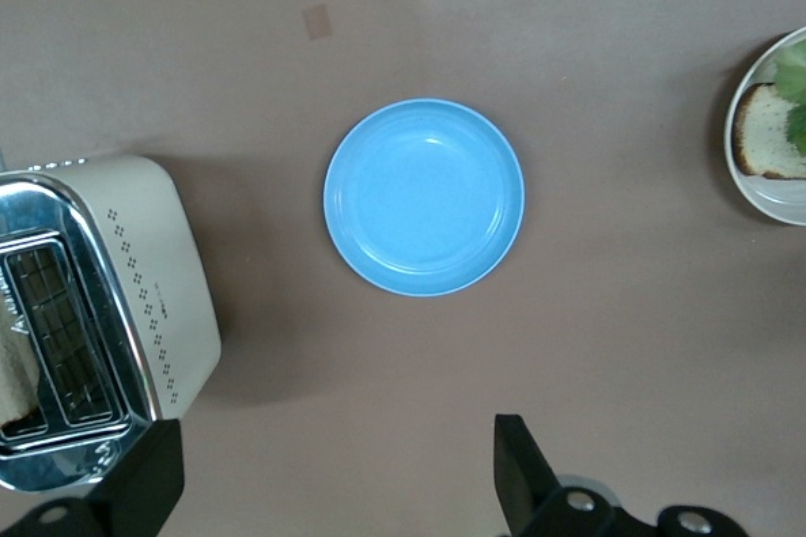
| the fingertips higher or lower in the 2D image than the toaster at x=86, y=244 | Lower. |
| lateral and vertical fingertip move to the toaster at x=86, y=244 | 0.194 meters left / 0.033 meters up. |
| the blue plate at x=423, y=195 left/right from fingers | 0.058 meters right. |
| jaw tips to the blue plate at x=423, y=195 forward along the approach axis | 0.377 meters. |
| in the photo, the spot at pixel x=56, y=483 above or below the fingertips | Below. |
